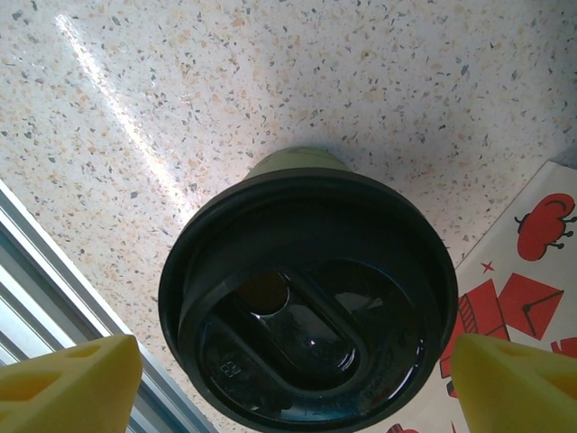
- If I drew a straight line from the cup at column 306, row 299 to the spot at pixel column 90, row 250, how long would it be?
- The direct distance between the cup at column 306, row 299 and the spot at pixel column 90, row 250 works out to 7.1in.
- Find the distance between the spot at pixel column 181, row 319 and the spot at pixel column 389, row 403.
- The spot at pixel column 181, row 319 and the spot at pixel column 389, row 403 sit about 2.5in from each other.
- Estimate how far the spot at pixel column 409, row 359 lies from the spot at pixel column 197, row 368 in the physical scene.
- The estimated distance from the spot at pixel column 409, row 359 to the spot at pixel column 197, row 368 is 2.3in.
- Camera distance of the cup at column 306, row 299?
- Seen from the camera, the cup at column 306, row 299 lies at a depth of 3.6in.
